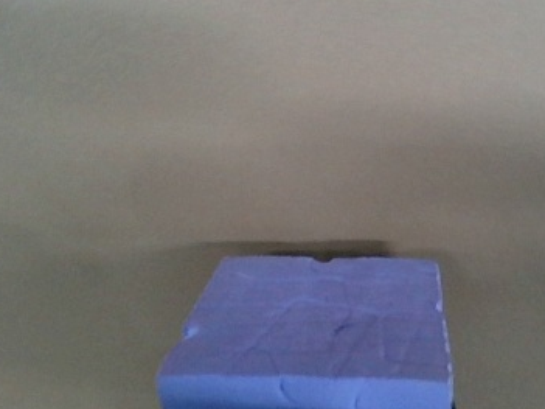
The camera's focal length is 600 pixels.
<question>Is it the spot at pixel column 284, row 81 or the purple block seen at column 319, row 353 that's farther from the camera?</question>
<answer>the spot at pixel column 284, row 81</answer>
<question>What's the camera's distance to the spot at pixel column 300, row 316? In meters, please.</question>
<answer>0.139 m</answer>
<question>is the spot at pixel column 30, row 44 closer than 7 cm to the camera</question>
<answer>no</answer>
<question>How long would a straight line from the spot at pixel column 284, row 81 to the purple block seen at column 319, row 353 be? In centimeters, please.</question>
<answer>7.8 cm</answer>
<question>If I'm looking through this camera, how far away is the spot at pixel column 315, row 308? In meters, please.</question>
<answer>0.142 m</answer>
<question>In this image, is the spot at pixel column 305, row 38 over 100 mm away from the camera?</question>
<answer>yes</answer>
